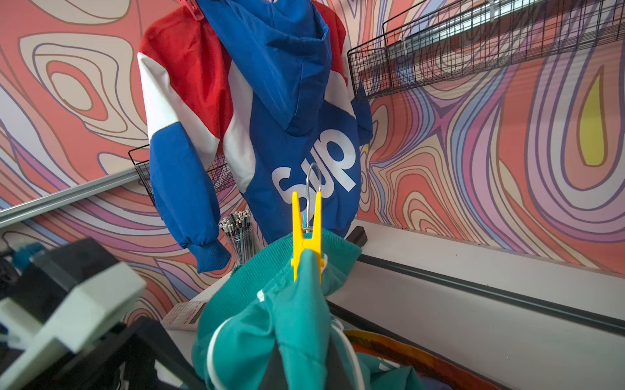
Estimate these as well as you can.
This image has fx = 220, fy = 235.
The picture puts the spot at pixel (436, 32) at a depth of 437 millimetres.
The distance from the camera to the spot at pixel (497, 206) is 502 millimetres.
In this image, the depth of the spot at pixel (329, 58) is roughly 310 millimetres.
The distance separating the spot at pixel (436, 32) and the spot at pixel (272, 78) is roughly 370 millimetres.
